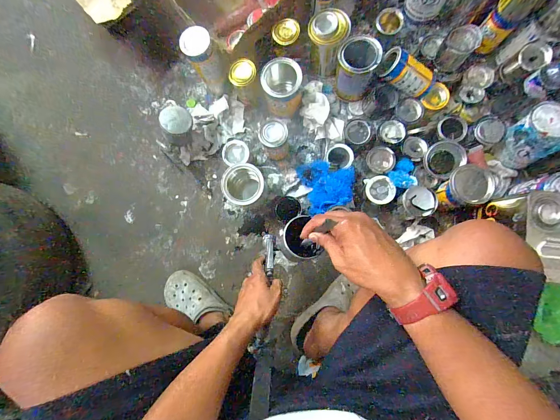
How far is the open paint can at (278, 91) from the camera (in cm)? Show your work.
Endpoints: (281, 57), (281, 118)
Real span ≈ 16.2 cm
Span in pixels = 118 - 57 = 61 px
Focal length ≈ 270 px
Distance from the camera = focal length · real span / span in pixels = 270 · 16.2 / 61 = 71.7 cm
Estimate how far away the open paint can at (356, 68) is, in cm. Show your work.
Endpoints: (370, 36), (340, 99)
Real span ≈ 18.5 cm
Span in pixels = √((370 - 340)² + (99 - 36)²) = 70 px
Distance from the camera = focal length · real span / span in pixels = 270 · 18.5 / 70 = 71.4 cm
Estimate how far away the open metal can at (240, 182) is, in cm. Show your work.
Endpoints: (220, 184), (264, 184)
Real span ≈ 12.0 cm
Span in pixels = 264 - 220 = 44 px
Distance from the camera = focal length · real span / span in pixels = 270 · 12.0 / 44 = 73.6 cm
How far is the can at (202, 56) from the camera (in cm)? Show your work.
Endpoints: (182, 32), (224, 89)
Real span ≈ 19.4 cm
Span in pixels = √((224 - 182)² + (89 - 32)²) = 71 px
Distance from the camera = focal length · real span / span in pixels = 270 · 19.4 / 71 = 73.8 cm
